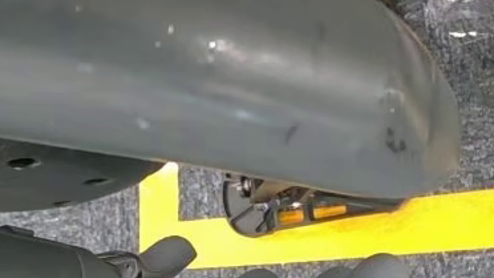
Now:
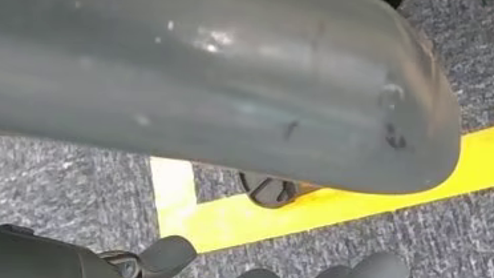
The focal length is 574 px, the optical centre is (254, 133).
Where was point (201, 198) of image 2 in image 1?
[183, 216]
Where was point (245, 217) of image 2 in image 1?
[224, 242]
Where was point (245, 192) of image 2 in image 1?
[226, 216]
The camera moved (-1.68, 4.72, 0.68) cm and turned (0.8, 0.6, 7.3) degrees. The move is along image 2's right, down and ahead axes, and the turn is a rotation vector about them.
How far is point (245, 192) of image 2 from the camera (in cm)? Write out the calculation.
In image 1: (226, 216)
Lens distortion: small
Corrected for the turn = (226, 216) rotated by (-0.8, -0.6, -7.3) degrees = (231, 227)
Shift in y = 227 - 192 = 35 px
Pixels from centre = 227 - 133 = 94 px
Depth = (focal length · move down - pixels from centre · move ahead) / shift = (574 · 4.72 - 94 · 0.68) / 35 = (2709.28 - 63.92) / 35 = 2645.36 / 35 = 75.6 cm
